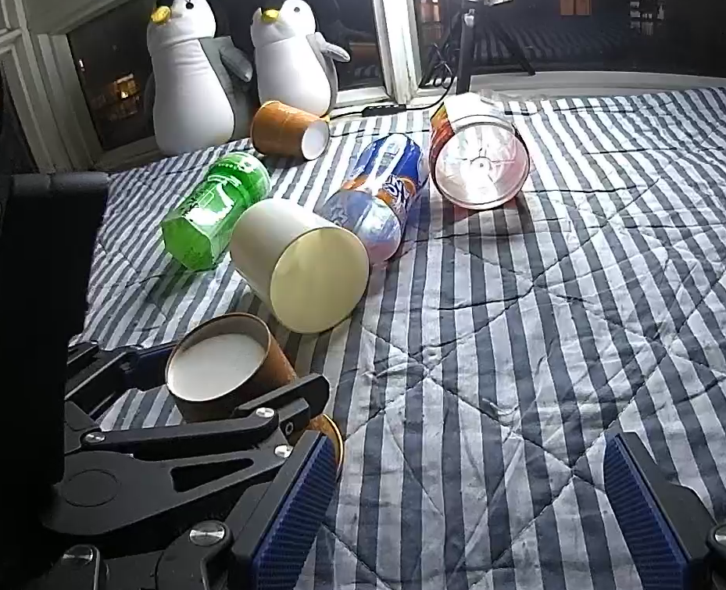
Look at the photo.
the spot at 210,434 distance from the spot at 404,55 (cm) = 69.6
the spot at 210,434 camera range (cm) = 15.1
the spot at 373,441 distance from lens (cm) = 25.1
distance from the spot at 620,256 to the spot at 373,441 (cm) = 22.2
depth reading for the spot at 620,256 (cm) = 31.7
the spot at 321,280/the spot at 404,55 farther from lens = spot at 404,55
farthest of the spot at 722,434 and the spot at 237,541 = spot at 722,434
